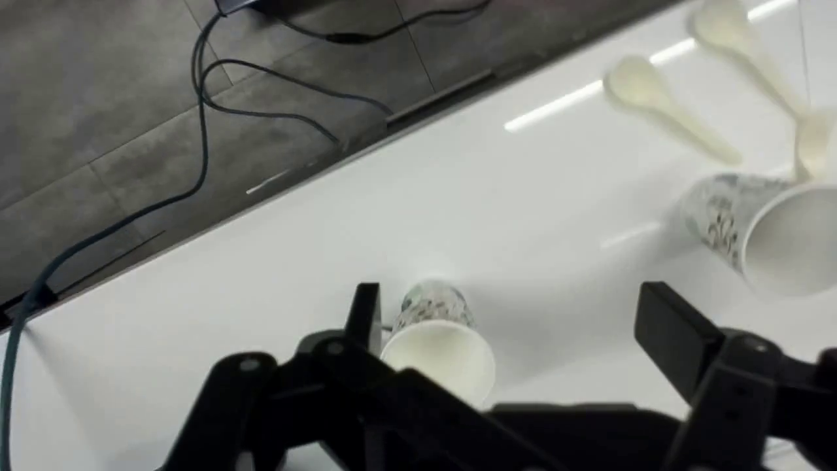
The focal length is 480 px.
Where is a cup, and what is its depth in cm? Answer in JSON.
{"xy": [739, 224], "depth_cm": 33.9}
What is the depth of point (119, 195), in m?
1.38
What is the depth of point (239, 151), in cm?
131.9
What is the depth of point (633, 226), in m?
0.43
